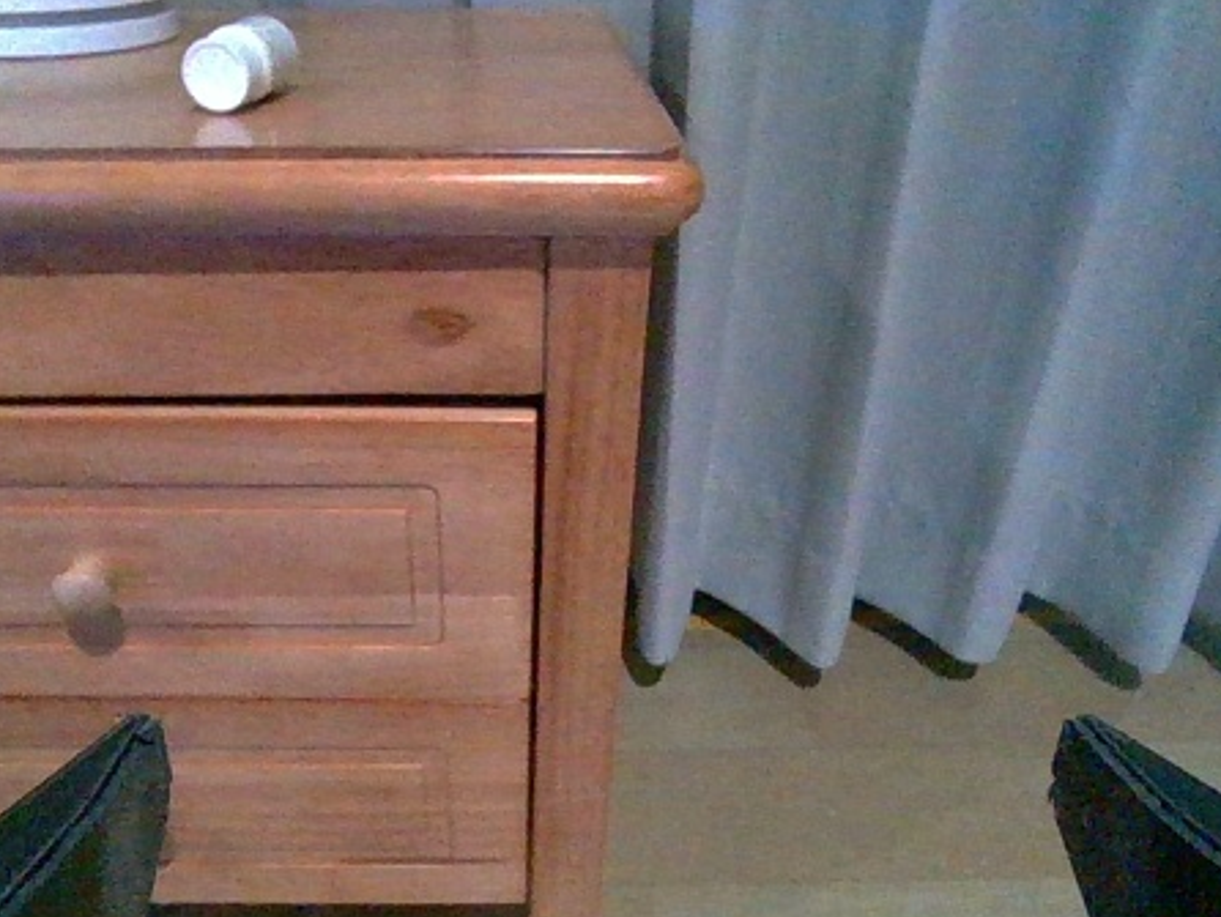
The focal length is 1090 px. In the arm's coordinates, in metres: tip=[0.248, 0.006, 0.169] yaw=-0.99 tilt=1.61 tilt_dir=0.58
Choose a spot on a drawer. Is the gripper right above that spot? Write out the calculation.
Drawer: pixel (88, 551)
Going straight down, the gripper lands: below the picture
Offset right in the picture ≈ -0.193 m
Offset up in the picture ≈ 0.319 m
Picture right, in the arm's axes = (cos(yaw), sin(yaw)) = (cos(-0.99), sin(-0.99)) = (0.549, -0.836)
Picture up, in the arm's axes = (-sin(yaw), cos(yaw)) = (0.836, 0.549)
Move = offset right × picture right + offset up × picture up = -0.193 × (0.549, -0.836) + 0.319 × (0.836, 0.549) = (0.161, 0.336) m
Target = tip + move = (0.248, 0.006) + (0.161, 0.336) = (0.409, 0.342) m
Length of the move = √(0.161² + 0.336²) = 0.373 m
Lined up (within 0.02 m)? 0.373 ≥ 0.02, so no
